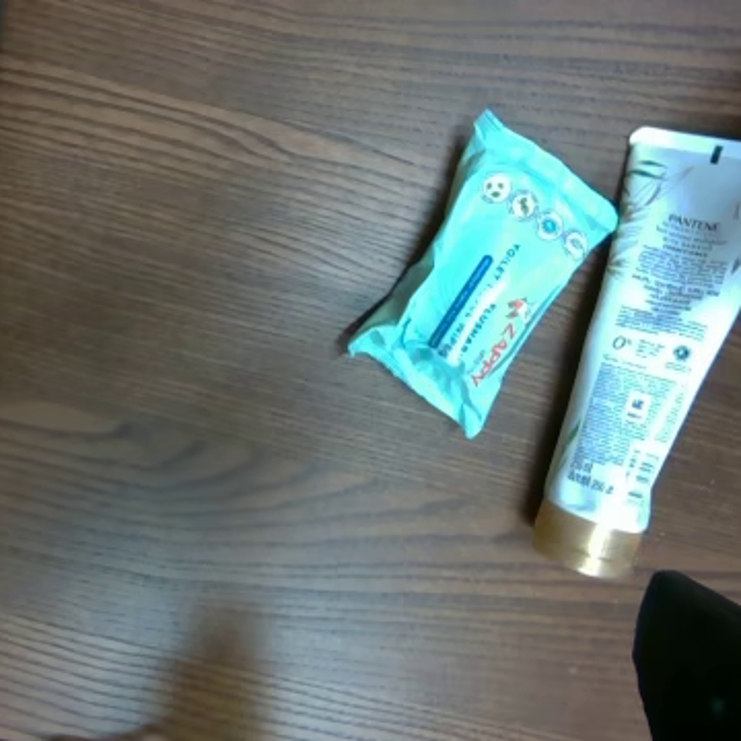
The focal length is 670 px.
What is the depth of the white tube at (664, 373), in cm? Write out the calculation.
True span ≈ 21.5 cm
Endpoints: (615, 576), (721, 140)
Apparent span = √((721 − 615)² + (576 − 140)²) = 449 px
Depth = focal length × true span / apparent span = 670 × 21.5 / 449 = 32.1 cm
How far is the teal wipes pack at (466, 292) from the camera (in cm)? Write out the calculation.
True span ≈ 12.4 cm
Endpoints: (407, 383), (556, 158)
Apparent span = √((556 − 407)² + (383 − 158)²) = 270 px
Depth = focal length × true span / apparent span = 670 × 12.4 / 270 = 30.8 cm
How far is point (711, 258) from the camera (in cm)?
30.7
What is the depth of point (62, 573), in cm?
36.2
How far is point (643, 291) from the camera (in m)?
0.31
